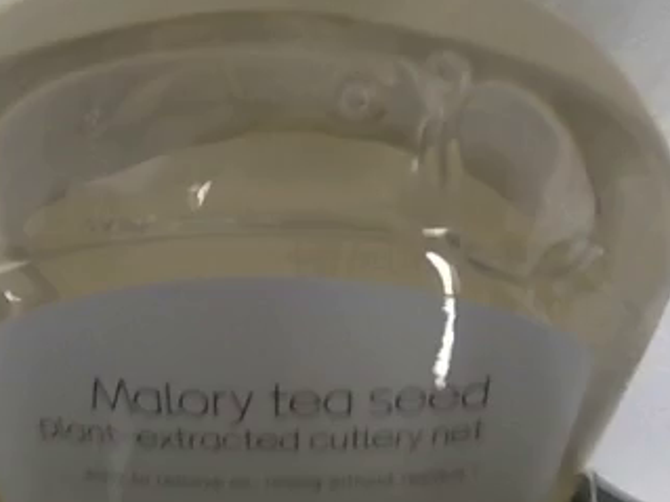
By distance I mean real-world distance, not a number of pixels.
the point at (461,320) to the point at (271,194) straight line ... 25 millimetres
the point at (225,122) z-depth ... 91 millimetres
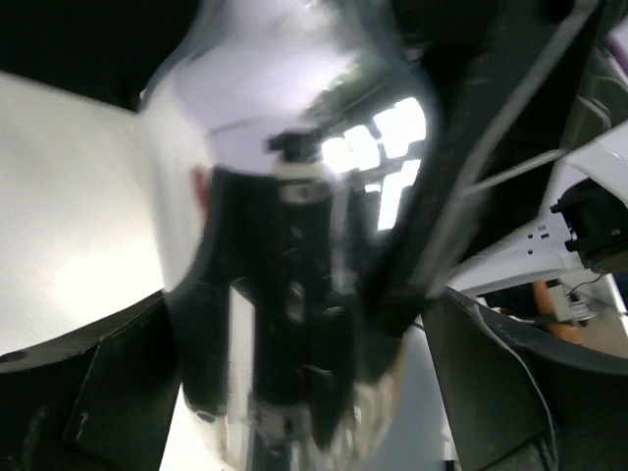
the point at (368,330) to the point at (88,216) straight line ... 319 millimetres
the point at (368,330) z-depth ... 91 millimetres
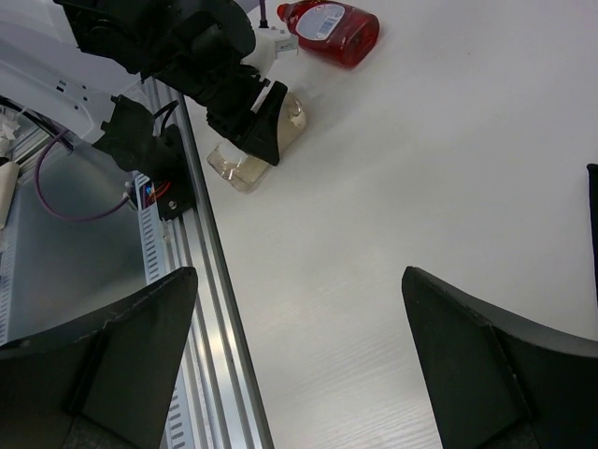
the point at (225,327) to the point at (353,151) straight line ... 294 millimetres
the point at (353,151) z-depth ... 504 millimetres
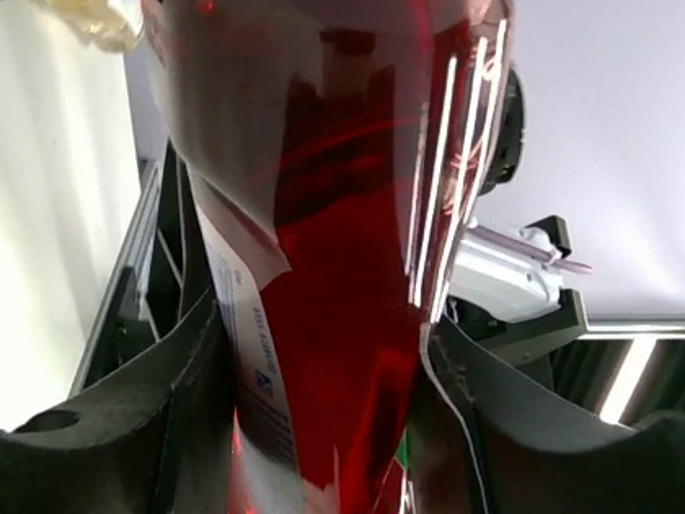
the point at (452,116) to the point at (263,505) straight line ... 88 millimetres
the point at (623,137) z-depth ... 860 millimetres
